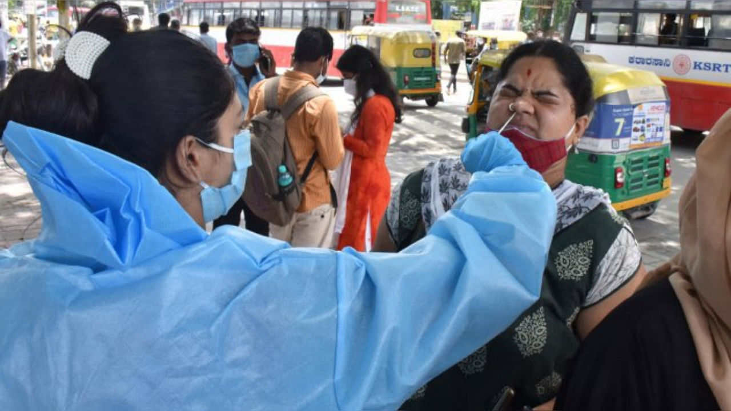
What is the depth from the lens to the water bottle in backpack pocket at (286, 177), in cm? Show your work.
Edge pixels: (284, 164), (284, 191)
Real size across the line of sight ≈ 13.7 cm
Size in pixels = 191 - 164 = 27 px
Focal length ≈ 700 px
Distance from the camera = focal length × real size / size in pixels = 700 × 13.7 / 27 = 355.2 cm
